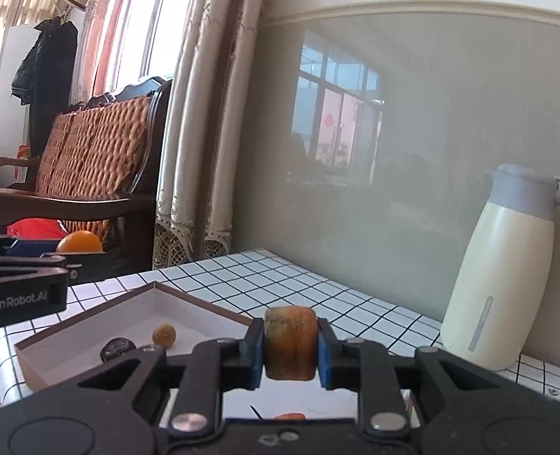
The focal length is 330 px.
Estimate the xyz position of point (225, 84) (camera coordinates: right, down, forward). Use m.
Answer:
(-0.123, -0.323, 0.711)

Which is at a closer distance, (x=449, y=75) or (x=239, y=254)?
(x=449, y=75)

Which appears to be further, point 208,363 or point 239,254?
point 239,254

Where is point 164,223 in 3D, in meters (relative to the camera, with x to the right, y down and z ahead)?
(-0.278, -0.012, 0.780)

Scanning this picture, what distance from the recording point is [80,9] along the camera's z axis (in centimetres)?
171.2

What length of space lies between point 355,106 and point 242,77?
0.875 ft

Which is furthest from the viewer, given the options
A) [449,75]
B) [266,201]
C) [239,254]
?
[266,201]

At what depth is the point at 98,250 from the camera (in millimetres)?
197

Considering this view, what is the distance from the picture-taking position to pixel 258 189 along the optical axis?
0.790 metres

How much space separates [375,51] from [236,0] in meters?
0.360

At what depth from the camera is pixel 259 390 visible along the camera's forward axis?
1.020ft

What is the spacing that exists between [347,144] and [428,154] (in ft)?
0.535

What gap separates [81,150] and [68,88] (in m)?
1.022

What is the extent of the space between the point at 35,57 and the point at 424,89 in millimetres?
2502

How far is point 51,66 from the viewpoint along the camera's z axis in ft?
5.598

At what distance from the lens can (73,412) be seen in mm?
51

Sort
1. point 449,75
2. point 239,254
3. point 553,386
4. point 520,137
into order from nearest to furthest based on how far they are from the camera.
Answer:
point 553,386 → point 520,137 → point 449,75 → point 239,254

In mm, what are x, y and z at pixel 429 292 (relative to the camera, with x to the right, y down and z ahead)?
(260, 110, 539)

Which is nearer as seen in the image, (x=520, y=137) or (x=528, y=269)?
(x=528, y=269)

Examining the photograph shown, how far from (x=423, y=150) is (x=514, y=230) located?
0.772 ft

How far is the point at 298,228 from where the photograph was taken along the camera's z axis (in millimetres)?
723

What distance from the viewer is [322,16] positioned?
64.3 cm

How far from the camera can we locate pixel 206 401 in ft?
0.205
